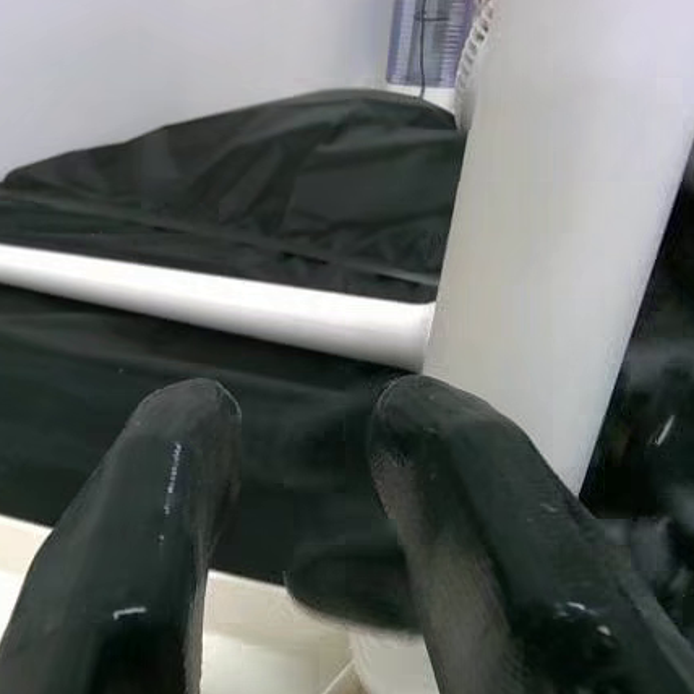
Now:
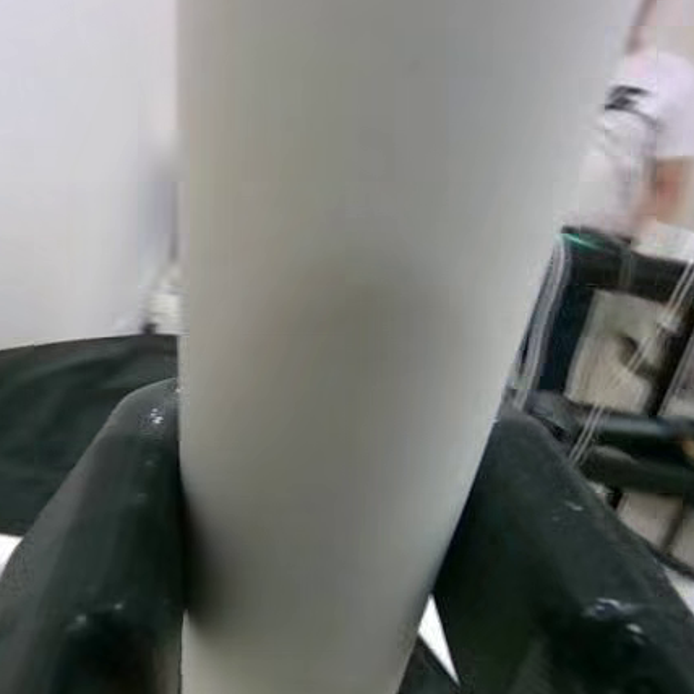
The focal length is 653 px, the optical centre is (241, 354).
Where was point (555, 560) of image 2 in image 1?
on the gripper
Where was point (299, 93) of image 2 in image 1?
out of view
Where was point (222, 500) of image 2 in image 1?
moved
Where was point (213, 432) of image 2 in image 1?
moved
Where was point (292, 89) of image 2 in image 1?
out of view
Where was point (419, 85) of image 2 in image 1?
out of view
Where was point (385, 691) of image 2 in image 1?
on the gripper
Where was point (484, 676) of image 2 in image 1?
on the gripper
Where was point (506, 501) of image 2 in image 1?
on the gripper
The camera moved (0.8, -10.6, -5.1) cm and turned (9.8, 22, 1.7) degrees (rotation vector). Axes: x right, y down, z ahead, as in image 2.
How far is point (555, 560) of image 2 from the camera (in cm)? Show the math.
Same point in image 1: it moves with the camera, so can't triangulate
Depth by eye ≈ 5.8 cm
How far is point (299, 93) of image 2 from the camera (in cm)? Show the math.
Same point in image 1: out of view, so can't triangulate
Depth by eye ≈ 5.3 cm
